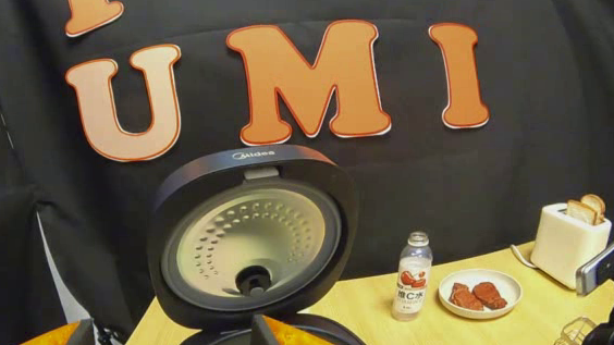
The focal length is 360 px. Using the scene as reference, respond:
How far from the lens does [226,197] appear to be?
323 millimetres

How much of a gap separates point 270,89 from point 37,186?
2.448 feet

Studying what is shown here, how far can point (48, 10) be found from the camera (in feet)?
2.265

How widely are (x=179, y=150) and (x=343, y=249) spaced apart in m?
0.564

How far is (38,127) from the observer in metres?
0.758

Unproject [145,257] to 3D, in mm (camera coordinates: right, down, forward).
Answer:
(-454, 285, 901)

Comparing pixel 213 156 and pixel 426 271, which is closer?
pixel 213 156

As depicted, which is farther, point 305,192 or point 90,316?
point 90,316

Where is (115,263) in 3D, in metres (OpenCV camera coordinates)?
(-0.582, 0.337, 0.941)

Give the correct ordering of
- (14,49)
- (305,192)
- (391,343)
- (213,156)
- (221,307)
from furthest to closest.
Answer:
(14,49), (391,343), (221,307), (305,192), (213,156)

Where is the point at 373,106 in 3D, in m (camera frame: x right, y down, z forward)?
(0.168, -0.173, 0.815)

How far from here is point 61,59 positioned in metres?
0.734

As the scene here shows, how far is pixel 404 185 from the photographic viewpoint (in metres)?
0.863

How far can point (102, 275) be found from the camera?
921 mm

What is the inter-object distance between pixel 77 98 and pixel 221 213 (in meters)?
0.725

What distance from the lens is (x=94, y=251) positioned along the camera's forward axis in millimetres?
900

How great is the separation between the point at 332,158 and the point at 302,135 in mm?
95

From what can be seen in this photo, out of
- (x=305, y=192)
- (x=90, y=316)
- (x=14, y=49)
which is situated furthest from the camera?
(x=90, y=316)

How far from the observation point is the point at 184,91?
784mm

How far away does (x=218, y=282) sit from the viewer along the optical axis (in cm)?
39.0

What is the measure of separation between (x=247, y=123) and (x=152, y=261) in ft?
1.780

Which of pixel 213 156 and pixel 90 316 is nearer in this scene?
pixel 213 156

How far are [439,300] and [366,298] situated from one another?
18.1 centimetres
